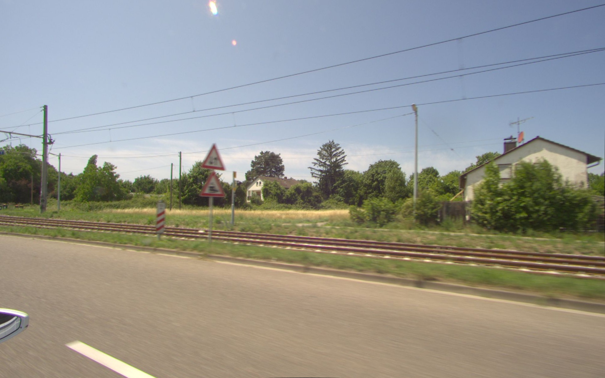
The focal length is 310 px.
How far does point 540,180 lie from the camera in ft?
58.3

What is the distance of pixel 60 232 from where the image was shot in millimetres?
12101

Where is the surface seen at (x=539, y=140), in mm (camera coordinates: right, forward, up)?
(19023, 24907, 4170)

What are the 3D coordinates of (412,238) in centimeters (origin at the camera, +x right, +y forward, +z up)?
(506, 1433, -196)

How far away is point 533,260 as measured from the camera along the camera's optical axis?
1002 centimetres

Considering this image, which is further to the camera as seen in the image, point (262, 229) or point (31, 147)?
point (31, 147)

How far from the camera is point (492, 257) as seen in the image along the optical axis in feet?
34.5

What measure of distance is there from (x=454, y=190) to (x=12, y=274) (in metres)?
68.5

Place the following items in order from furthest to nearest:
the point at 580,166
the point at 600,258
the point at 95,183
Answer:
the point at 95,183, the point at 580,166, the point at 600,258

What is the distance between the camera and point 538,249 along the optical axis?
1209 centimetres

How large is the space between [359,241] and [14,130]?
33723 millimetres

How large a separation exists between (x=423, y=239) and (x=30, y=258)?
45.8ft

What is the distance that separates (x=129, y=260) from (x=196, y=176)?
6024 centimetres

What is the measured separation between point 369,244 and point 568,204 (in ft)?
39.6

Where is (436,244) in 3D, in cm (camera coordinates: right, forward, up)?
(586, 1359, -209)

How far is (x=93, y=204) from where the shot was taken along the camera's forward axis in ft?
156

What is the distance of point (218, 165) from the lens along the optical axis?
355 inches

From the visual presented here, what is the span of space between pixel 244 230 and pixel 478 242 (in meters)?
12.0

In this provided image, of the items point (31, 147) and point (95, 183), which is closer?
point (95, 183)

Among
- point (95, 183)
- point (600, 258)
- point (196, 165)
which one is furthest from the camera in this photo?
point (196, 165)

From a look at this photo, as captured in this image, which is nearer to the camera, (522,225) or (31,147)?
(522,225)

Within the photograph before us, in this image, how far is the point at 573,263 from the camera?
9563 mm

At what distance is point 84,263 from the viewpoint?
7286 millimetres
